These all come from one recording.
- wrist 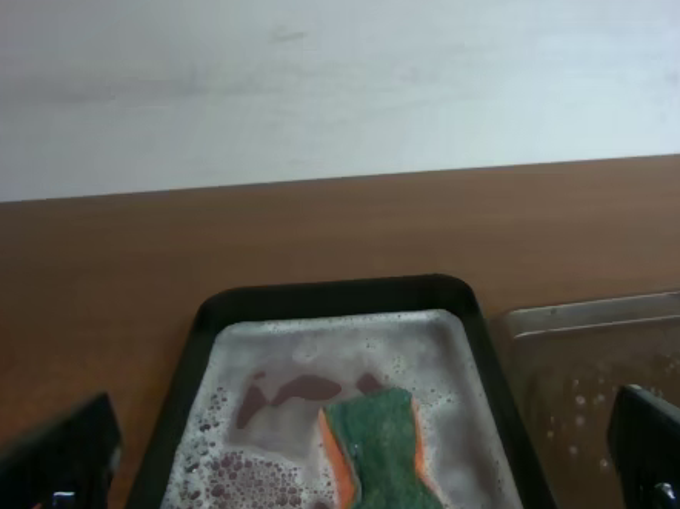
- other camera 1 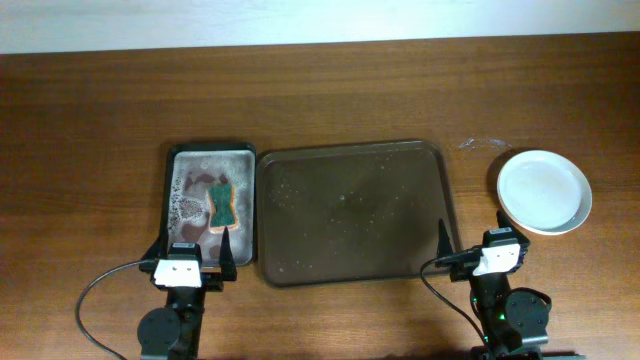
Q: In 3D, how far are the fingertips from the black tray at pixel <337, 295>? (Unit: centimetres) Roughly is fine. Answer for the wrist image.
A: approximately 27 centimeters
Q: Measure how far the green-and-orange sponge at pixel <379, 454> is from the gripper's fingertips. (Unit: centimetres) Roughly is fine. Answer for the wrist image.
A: approximately 17 centimeters
